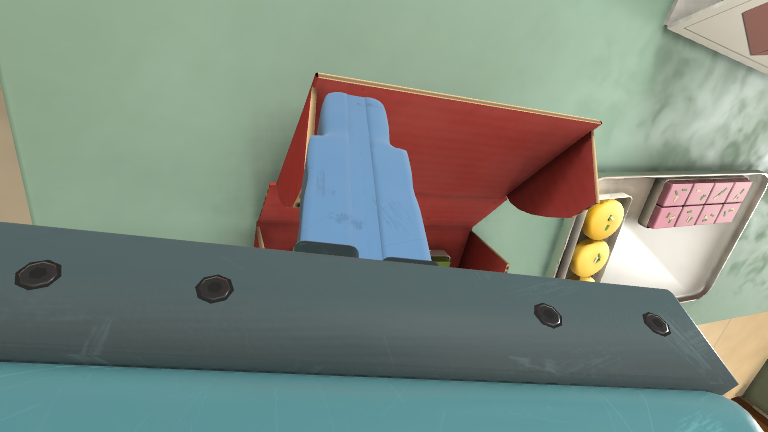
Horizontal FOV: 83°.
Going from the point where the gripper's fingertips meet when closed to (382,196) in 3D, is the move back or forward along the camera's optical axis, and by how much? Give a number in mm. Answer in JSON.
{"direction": "back", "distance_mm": 46}

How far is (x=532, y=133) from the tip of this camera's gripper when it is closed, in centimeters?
13.4

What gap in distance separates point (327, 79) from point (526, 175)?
0.165 metres

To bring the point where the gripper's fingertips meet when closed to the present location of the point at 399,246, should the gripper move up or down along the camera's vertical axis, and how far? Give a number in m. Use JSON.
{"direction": "down", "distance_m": 0.039}

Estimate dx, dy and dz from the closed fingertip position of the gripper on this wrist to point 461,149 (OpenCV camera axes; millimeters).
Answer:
(56, -5, 98)

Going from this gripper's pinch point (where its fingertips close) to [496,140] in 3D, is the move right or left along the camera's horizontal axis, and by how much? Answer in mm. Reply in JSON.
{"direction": "right", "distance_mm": 75}

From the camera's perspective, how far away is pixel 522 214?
37.9 centimetres

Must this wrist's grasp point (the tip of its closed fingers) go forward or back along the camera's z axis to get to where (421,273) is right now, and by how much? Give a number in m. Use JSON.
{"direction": "back", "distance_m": 0.079}

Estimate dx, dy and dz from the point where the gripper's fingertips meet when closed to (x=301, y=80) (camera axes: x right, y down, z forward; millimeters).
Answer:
(-38, -49, 113)

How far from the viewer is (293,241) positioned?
30.6 cm

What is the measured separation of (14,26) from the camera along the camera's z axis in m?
0.204

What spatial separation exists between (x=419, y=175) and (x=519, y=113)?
0.071 meters

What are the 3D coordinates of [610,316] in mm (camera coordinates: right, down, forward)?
(38, 17, 72)

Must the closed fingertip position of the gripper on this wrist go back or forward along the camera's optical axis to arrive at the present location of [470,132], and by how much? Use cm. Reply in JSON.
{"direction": "forward", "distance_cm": 8.3}

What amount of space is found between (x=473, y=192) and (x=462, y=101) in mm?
106

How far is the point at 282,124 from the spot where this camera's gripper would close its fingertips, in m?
0.134

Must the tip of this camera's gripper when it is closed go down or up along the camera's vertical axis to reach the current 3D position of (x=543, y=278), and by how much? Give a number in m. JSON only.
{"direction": "down", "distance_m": 0.043}

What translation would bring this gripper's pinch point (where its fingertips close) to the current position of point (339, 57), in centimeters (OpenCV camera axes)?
(-1.5, -6.4, 11.5)

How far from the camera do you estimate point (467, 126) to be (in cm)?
22.7

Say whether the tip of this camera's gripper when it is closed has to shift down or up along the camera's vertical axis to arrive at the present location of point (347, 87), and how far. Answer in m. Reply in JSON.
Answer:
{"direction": "up", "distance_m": 0.023}
